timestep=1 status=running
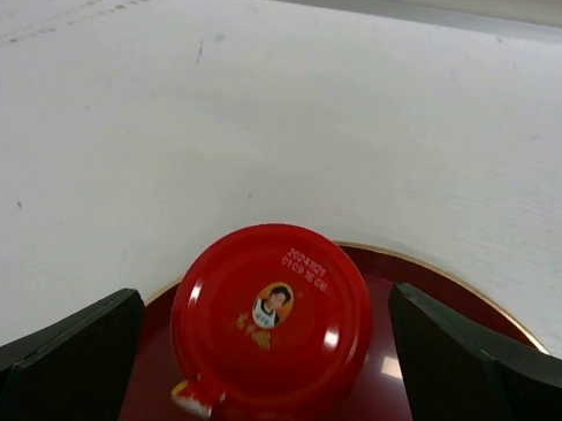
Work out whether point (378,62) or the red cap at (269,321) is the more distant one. Point (378,62)
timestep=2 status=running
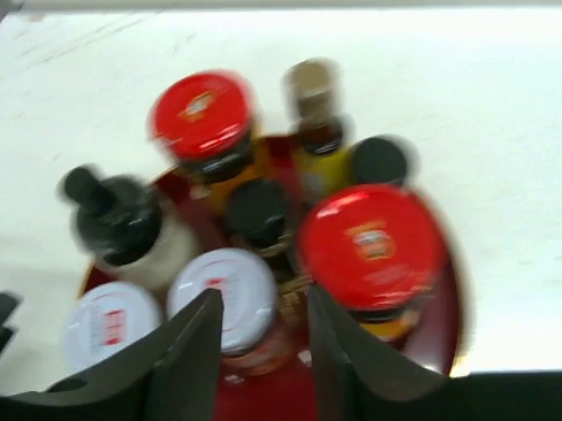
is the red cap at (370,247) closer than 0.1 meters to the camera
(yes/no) No
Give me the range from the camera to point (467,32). 0.460 meters
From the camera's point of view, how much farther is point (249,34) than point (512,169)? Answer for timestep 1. 0.071 meters
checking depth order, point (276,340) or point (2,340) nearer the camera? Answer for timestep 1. Point (276,340)
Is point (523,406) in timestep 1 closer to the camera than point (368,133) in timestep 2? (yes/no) Yes
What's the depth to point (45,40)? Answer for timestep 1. 0.398 meters
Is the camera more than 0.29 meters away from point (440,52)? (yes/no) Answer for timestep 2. Yes
